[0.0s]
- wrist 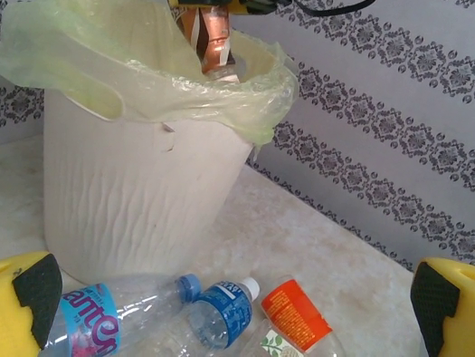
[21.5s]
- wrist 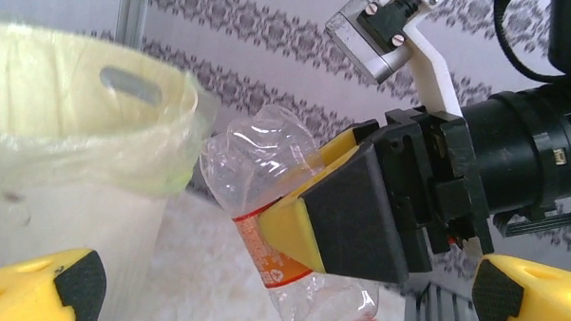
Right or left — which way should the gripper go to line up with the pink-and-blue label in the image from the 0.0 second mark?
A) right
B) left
B
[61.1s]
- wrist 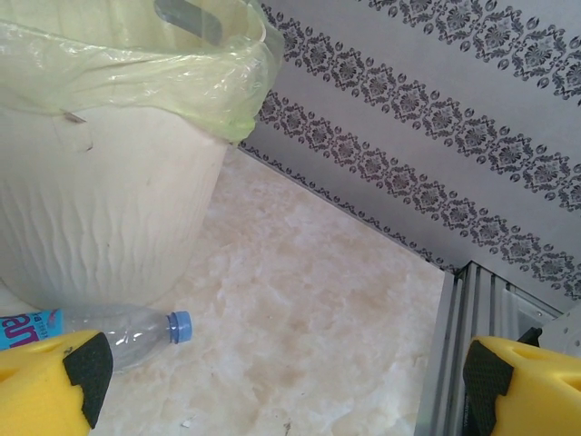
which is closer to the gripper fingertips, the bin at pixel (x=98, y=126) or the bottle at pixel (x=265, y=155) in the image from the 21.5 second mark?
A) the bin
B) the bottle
B
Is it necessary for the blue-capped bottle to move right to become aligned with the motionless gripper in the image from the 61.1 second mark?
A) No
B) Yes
B
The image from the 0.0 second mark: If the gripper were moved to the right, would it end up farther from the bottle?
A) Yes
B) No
A
